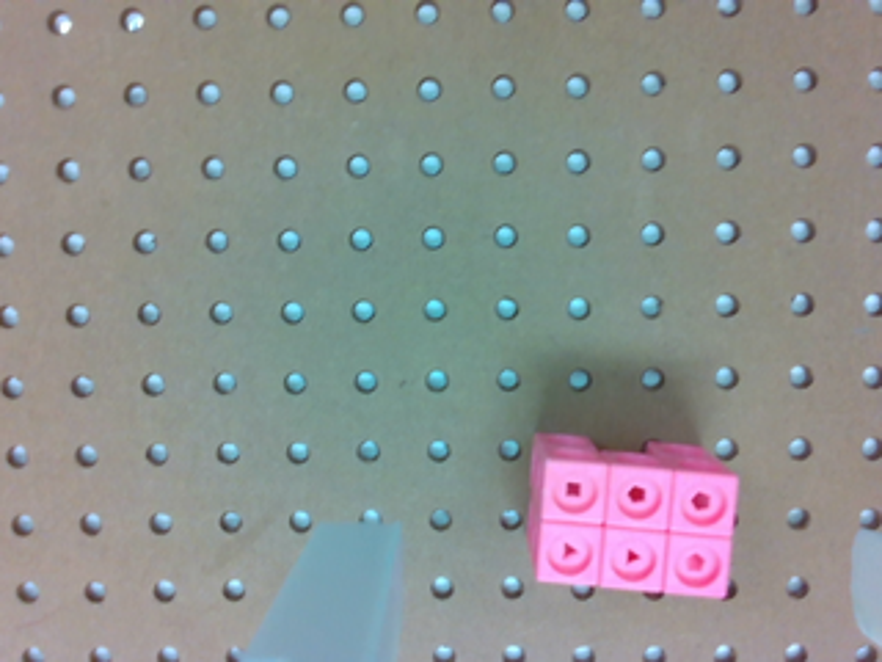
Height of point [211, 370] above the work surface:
0.000 metres
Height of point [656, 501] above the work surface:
0.038 metres
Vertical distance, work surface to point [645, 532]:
0.039 metres
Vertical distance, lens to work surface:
0.288 metres
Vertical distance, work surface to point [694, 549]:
0.038 metres
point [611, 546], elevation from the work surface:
0.039 metres
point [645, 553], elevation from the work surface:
0.038 metres
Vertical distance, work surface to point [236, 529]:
0.000 metres
